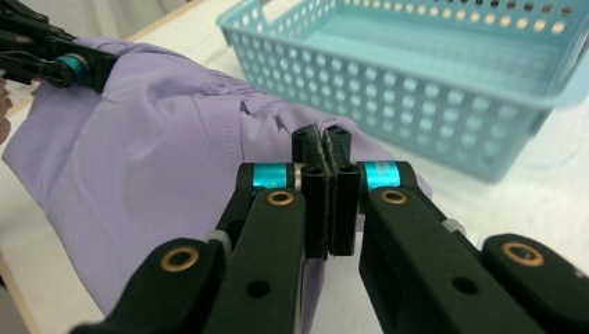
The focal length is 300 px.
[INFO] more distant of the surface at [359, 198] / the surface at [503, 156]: The surface at [503, 156]
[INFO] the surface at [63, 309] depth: 22.4 cm
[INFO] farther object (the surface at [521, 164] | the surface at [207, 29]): The surface at [207, 29]
